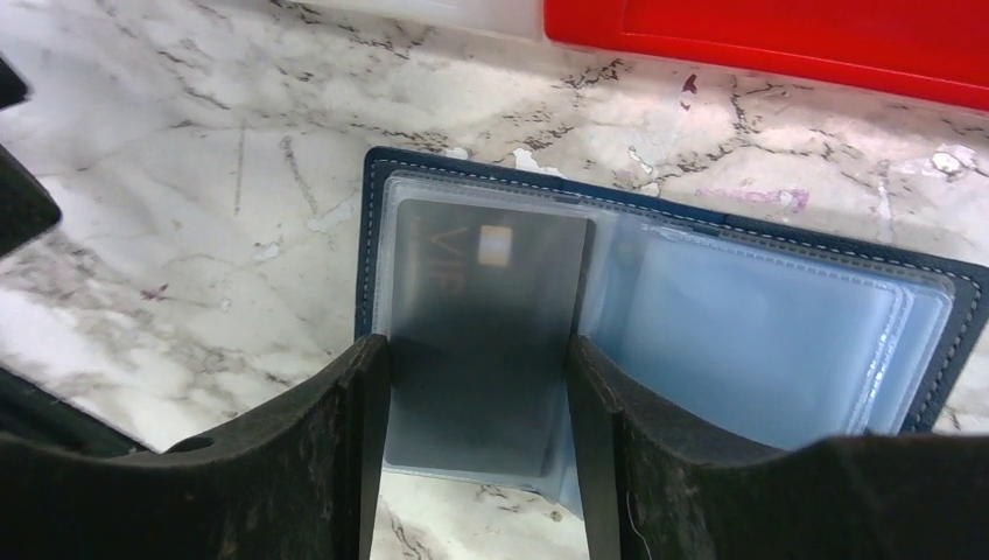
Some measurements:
Query: Quick one: depth of the black credit card near <489, 261> in centimeters? No need to be exact. Format: JSON
Result: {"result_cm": 14}
